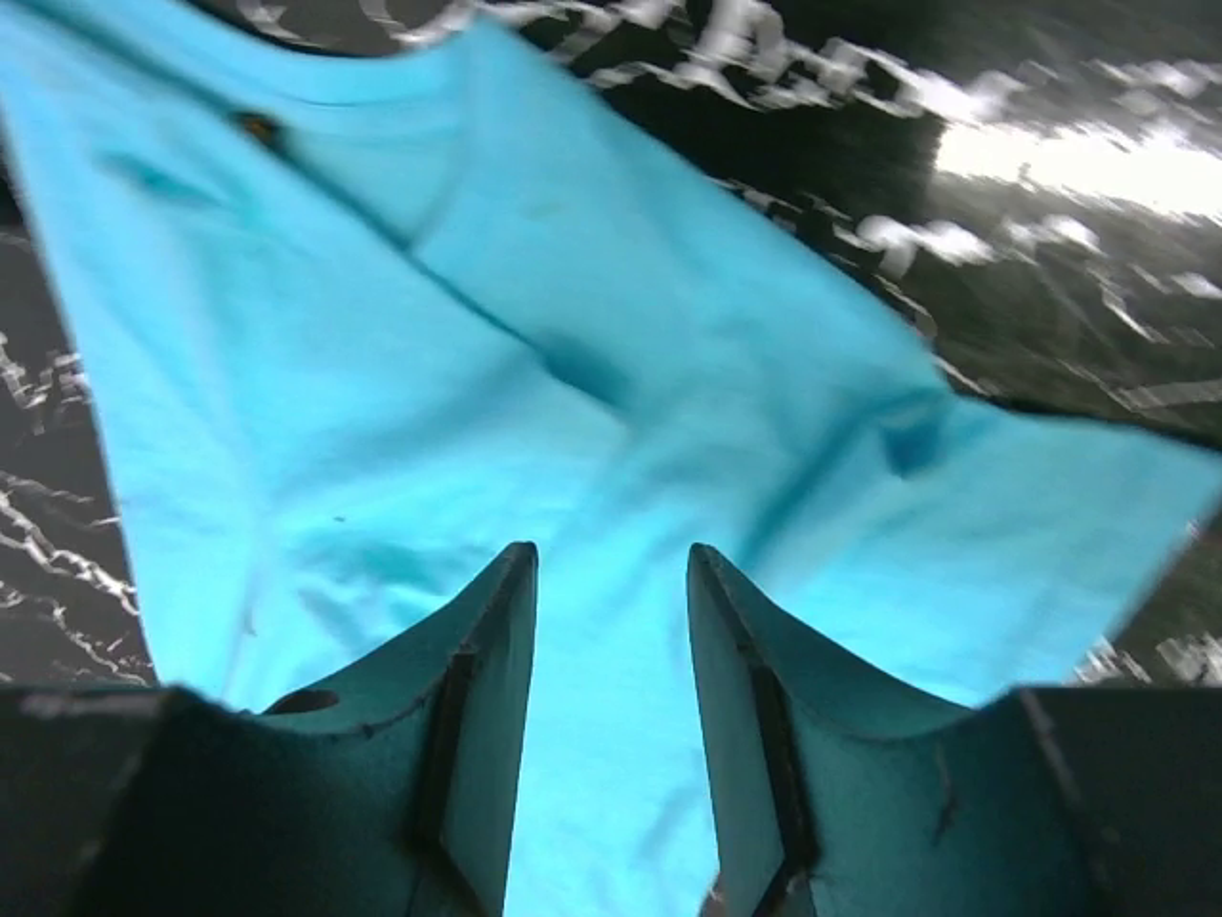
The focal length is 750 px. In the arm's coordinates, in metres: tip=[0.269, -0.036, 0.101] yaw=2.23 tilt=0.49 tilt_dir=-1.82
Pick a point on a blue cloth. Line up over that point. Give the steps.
Blue cloth: at (455, 325)
Going straight down, the gripper lands at: (707, 395)
Gap right in the image ≈ -0.081 m
Gap up in the image ≈ 0.017 m
Image right, in the arm's axes = (cos(yaw), sin(yaw)) = (cos(2.23), sin(2.23)) = (-0.612, 0.790)
Image up, in the arm's axes = (-sin(yaw), cos(yaw)) = (-0.790, -0.612)
Move = gap right × image right + gap up × image up = -0.081 × (-0.612, 0.790) + 0.017 × (-0.790, -0.612) = (0.036, -0.074) m
New position = tip + move = (0.269, -0.036) + (0.036, -0.074) = (0.305, -0.110) m
Length of the move = √(0.036² + (-0.074)²) = 0.082 m
Lined up before moving (within 0.02 m)? 0.082 ≥ 0.02, so no
